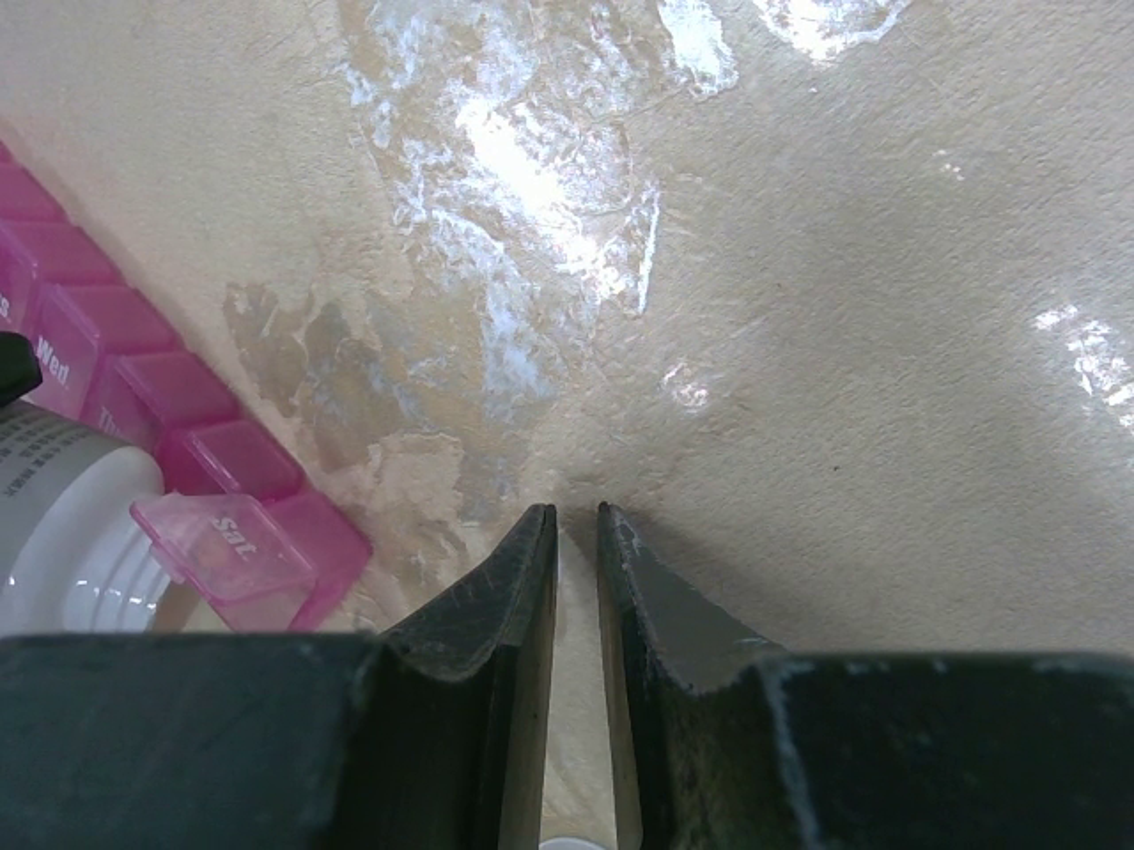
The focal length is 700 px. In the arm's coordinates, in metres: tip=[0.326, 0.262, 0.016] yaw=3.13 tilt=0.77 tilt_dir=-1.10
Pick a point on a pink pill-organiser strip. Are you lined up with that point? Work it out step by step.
Pink pill-organiser strip: pixel (124, 376)
Spot straight below the gripper: (585, 511)
Error right in the picture ≈ -0.121 m
Error up in the picture ≈ 0.026 m
Picture right, in the arm's axes = (cos(yaw), sin(yaw)) = (cos(3.13), sin(3.13)) = (-1.000, 0.012)
Picture up, in the arm's axes = (-sin(yaw), cos(yaw)) = (-0.012, -1.000)
Move = error right · picture right + error up · picture up = -0.121 · (-1.000, 0.012) + 0.026 · (-0.012, -1.000) = (0.121, -0.027) m
New position = tip + move = (0.326, 0.262) + (0.121, -0.027) = (0.447, 0.235) m
Length of the move = √(0.121² + (-0.027)²) = 0.124 m
Lined up (within 0.02 m)? 0.124 ≥ 0.02, so no
